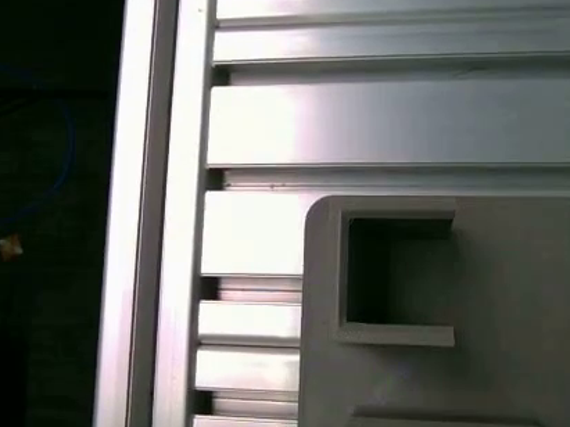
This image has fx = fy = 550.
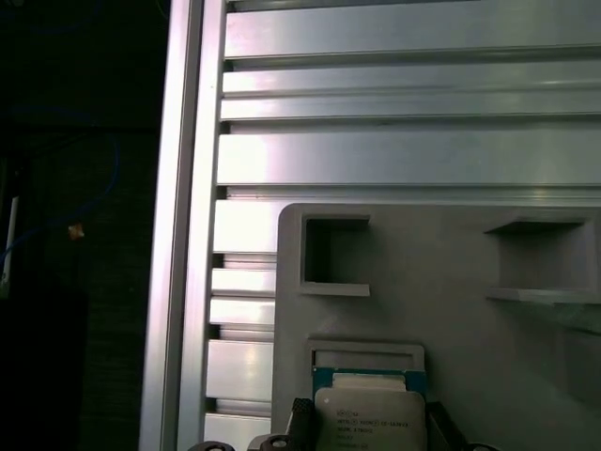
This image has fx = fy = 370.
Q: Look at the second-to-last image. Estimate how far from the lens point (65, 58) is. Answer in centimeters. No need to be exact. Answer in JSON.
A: {"result_cm": 122}
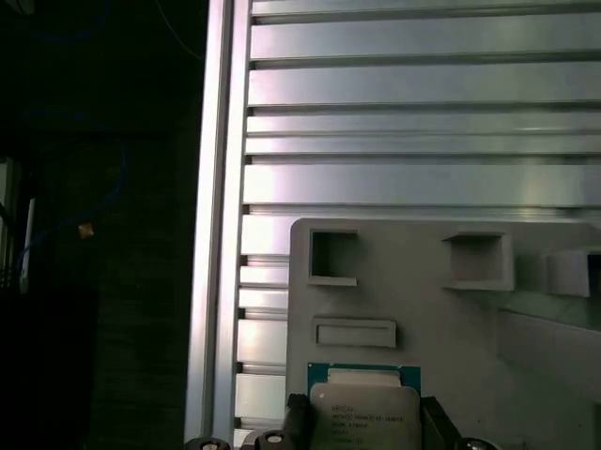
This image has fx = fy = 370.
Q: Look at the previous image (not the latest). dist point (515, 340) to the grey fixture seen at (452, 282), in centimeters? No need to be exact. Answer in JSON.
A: {"result_cm": 4}
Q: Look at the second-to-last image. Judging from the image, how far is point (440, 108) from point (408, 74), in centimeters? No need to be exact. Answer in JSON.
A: {"result_cm": 3}
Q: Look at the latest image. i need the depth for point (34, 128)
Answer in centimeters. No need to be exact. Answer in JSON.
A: {"result_cm": 125}
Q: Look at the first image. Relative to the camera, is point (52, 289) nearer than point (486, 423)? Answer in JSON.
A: {"result": false}
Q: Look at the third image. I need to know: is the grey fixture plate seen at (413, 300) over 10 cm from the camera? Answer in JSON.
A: {"result": true}
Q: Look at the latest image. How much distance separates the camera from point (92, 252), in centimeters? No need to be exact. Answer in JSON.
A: {"result_cm": 120}
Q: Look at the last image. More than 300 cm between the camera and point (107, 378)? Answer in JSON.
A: {"result": false}
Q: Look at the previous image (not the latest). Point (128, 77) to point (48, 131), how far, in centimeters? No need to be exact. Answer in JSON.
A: {"result_cm": 30}
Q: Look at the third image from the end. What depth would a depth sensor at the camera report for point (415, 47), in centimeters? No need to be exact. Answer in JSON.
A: {"result_cm": 19}
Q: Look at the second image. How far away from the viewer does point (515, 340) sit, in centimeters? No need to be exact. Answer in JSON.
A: {"result_cm": 19}
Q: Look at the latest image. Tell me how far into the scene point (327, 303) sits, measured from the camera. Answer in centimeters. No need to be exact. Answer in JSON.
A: {"result_cm": 27}
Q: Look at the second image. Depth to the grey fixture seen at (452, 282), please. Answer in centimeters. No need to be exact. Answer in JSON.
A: {"result_cm": 20}
